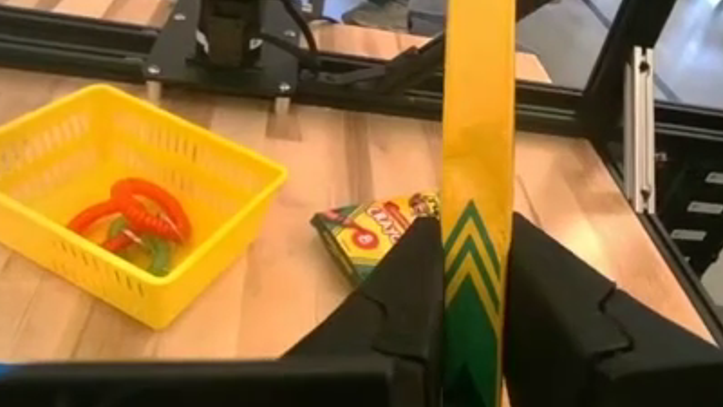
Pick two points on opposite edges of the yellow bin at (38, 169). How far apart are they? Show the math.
Physical size ≈ 11.8 cm
Opposite edges: (54, 273), (148, 103)
Size in pixels = √((148 - 54)² + (273 - 103)²) = 194 px
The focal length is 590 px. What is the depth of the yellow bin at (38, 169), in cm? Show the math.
Depth = focal length × physical size / size in pixels = 590 × 11.8 / 194 = 35.9 cm
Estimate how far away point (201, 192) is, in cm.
38.8
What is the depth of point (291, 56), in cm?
54.3
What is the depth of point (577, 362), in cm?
6.4
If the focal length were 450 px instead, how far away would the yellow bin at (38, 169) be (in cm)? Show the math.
Depth = focal length × physical size / size in pixels = 450 × 11.8 / 194 = 27.4 cm
